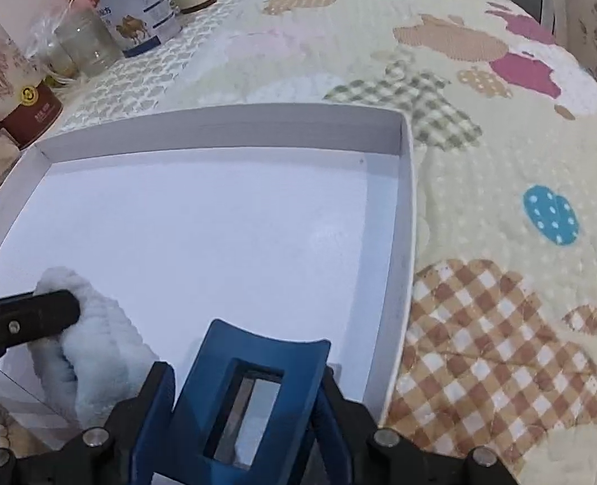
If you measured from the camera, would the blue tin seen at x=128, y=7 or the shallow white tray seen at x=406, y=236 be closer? the shallow white tray
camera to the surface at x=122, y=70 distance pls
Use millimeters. 387 mm
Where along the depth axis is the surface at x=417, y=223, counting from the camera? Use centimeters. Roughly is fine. 17 cm
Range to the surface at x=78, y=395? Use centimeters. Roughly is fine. 10 cm
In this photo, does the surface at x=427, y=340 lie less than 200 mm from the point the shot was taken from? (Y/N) Y
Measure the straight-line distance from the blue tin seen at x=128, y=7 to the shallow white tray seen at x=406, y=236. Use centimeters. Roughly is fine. 47 cm
